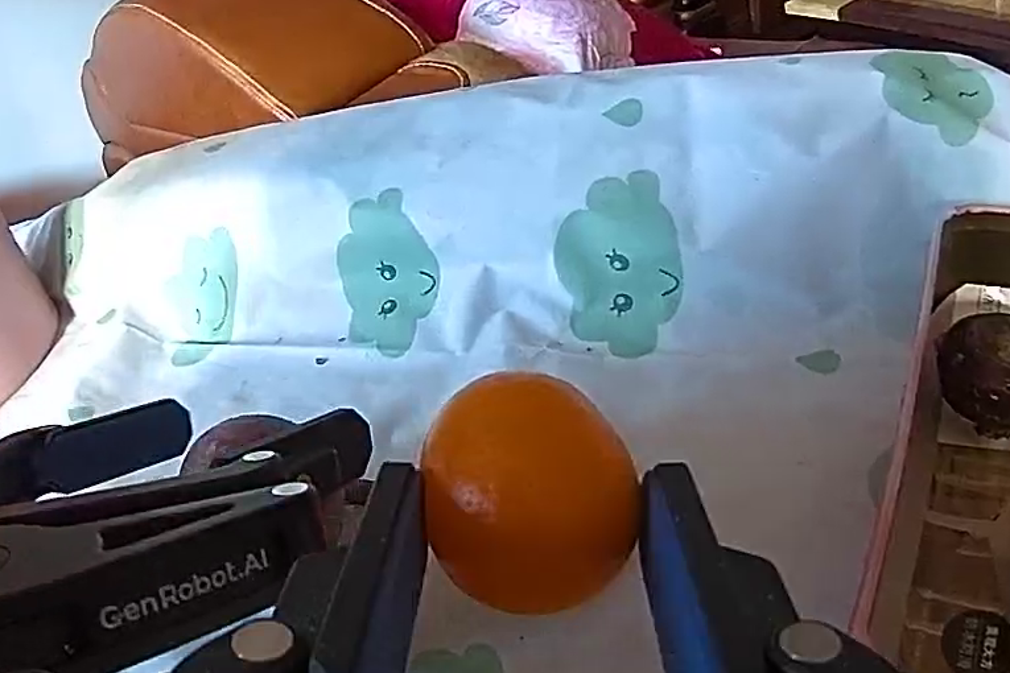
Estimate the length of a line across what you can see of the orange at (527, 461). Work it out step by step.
True size: about 3.8 cm
Edges: (519, 371), (542, 615)
Apparent size = sqrt((542 - 519)^2 + (615 - 371)^2) = 245 px
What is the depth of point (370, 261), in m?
0.310
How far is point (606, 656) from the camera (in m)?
0.174
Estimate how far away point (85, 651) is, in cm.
10.2
